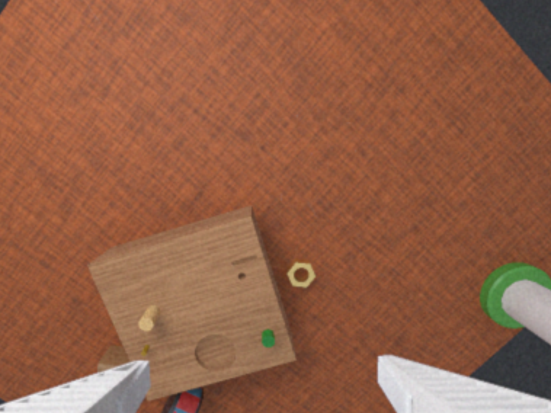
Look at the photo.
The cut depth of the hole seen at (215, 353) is 9 mm.
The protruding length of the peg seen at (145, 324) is 32 mm.
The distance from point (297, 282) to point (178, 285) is 154 mm.
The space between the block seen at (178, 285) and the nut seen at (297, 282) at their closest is 19 mm.
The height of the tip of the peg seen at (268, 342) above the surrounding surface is 17 mm.
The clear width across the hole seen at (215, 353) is 50 mm.
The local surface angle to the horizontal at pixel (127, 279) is 0 deg.
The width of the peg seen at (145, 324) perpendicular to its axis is 15 mm.
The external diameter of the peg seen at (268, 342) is 15 mm.
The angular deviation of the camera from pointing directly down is 10 deg.
